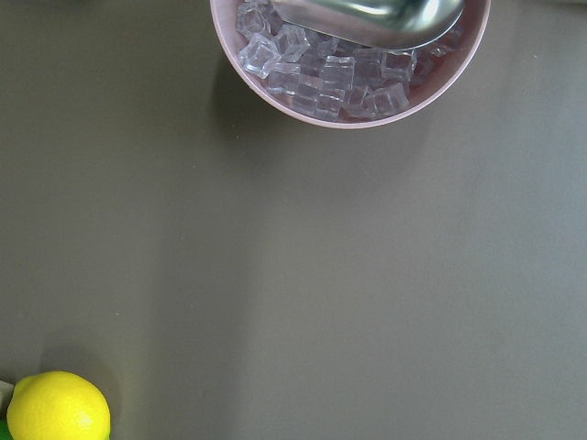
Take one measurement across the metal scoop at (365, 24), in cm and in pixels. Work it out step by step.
True span ~ 11.6 cm
Opposite edges: (295, 24), (453, 24)
Span in pixels = 453 - 295 = 158 px
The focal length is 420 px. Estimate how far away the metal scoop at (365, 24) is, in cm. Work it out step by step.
Distance from the camera = focal length * true span / span in pixels = 420 * 11.6 / 158 = 30.8 cm
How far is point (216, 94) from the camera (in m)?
0.399
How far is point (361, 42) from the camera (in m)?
0.318
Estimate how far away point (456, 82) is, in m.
0.395
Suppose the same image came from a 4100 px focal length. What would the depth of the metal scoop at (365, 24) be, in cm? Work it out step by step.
Distance from the camera = focal length * true span / span in pixels = 4100 * 11.6 / 158 = 301.0 cm
